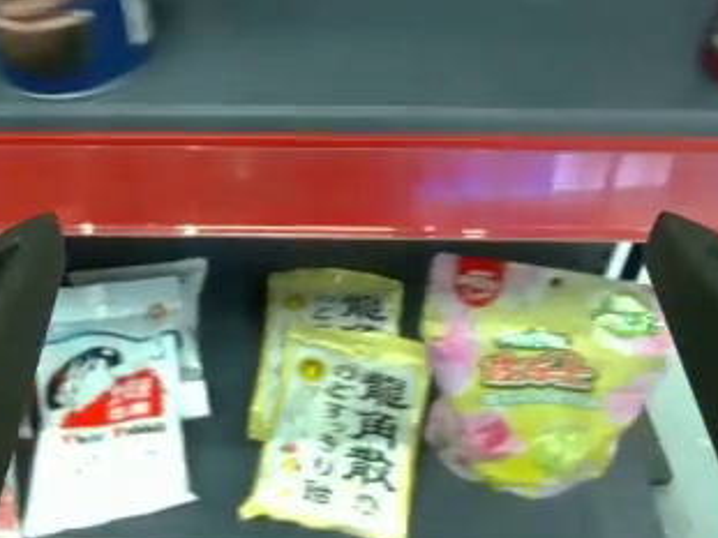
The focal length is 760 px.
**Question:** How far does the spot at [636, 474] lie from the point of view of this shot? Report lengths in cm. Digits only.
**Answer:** 66.0

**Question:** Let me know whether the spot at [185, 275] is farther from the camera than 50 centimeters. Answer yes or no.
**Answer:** yes

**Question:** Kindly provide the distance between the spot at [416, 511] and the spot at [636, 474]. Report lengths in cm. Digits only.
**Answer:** 19.0

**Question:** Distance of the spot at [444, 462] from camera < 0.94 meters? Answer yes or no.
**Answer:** yes

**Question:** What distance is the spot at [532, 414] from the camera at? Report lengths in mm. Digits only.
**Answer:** 588

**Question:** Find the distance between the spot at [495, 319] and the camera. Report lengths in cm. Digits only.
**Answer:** 55.9

